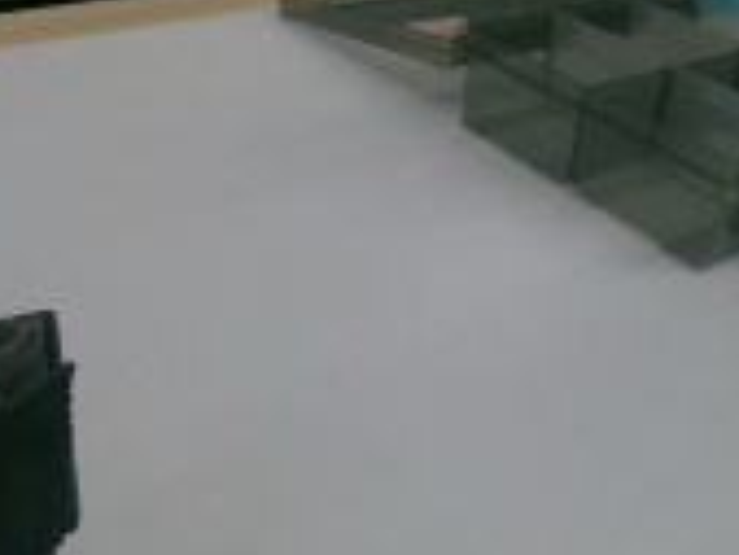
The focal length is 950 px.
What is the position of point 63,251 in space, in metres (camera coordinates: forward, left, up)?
(0.295, 0.092, 0.008)

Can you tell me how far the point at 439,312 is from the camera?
0.28 m

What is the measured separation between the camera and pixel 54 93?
384 mm

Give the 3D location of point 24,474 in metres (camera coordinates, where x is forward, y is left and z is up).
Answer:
(0.078, 0.027, -0.016)

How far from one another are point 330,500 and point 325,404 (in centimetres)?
3.3

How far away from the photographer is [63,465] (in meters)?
0.08

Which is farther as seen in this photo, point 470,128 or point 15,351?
point 470,128

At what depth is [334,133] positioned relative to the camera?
373 millimetres

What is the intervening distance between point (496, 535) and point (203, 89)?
0.25 m

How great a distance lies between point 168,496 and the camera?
0.709ft

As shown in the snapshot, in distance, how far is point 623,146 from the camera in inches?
12.65

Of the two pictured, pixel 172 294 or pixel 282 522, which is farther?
pixel 172 294

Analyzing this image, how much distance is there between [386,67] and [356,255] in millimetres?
158

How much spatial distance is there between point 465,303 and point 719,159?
9.3 centimetres

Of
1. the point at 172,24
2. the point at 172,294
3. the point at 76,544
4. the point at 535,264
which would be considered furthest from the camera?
the point at 172,24

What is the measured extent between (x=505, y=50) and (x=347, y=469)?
7.72 inches

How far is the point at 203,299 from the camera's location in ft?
0.91

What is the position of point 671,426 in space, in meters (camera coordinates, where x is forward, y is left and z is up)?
(0.244, -0.080, -0.039)

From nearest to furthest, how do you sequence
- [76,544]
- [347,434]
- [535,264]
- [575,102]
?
[76,544] < [347,434] < [535,264] < [575,102]

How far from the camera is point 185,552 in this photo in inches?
8.00

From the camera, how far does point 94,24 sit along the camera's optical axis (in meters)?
0.45

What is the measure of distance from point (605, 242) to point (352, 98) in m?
0.14

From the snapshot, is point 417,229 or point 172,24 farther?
point 172,24
